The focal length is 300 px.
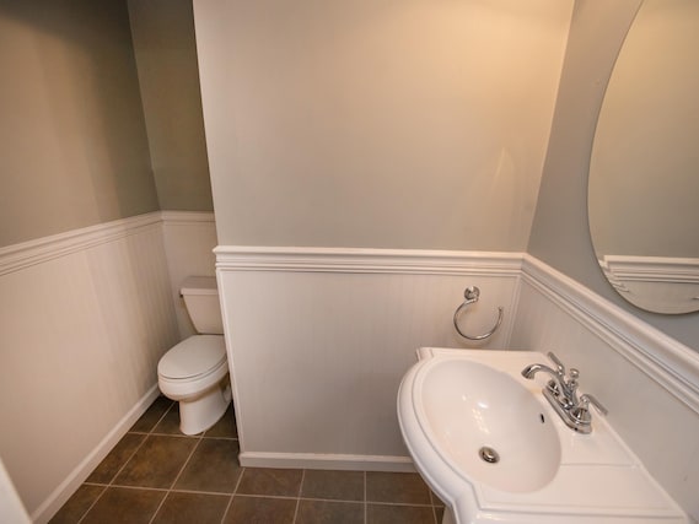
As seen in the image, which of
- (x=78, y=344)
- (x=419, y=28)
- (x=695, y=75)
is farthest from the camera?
(x=78, y=344)

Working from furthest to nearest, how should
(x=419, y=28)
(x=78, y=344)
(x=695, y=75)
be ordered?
1. (x=78, y=344)
2. (x=419, y=28)
3. (x=695, y=75)

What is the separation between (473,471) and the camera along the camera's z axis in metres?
0.74

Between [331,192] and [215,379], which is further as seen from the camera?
[215,379]

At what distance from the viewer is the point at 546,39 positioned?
95 cm

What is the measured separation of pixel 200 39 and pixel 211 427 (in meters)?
1.83

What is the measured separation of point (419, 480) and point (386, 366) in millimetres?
638

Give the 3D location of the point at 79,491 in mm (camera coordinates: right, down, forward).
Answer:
(-1204, 1025, 1363)

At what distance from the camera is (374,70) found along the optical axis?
1.00 metres

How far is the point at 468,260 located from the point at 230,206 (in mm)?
935

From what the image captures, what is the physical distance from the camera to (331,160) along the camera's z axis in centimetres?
108

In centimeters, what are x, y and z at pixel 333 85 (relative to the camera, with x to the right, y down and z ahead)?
(-5, -59, 101)

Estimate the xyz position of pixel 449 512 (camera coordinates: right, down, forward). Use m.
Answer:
(0.29, 0.72, 0.86)

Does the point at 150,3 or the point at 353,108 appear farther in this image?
the point at 150,3

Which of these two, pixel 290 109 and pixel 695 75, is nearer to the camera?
pixel 695 75

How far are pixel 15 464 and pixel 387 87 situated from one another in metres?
1.91

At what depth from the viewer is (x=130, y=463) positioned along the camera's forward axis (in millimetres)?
1502

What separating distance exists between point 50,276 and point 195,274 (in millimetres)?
691

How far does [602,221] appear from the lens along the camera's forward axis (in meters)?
0.78

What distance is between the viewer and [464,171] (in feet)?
3.52

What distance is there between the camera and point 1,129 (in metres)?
1.06

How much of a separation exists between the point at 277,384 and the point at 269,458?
0.43 meters

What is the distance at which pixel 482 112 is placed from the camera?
102cm
